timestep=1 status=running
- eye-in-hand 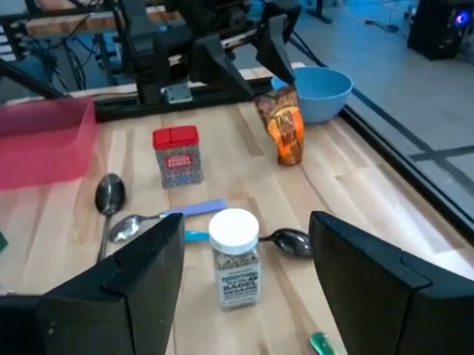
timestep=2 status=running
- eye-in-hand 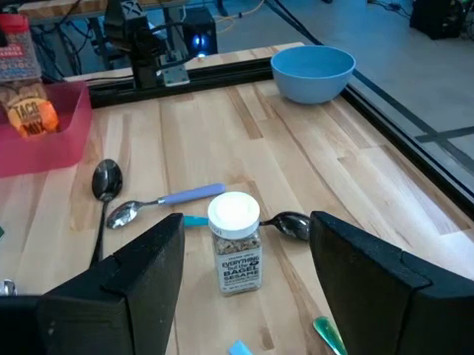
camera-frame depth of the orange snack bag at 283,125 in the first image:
49.7 cm.
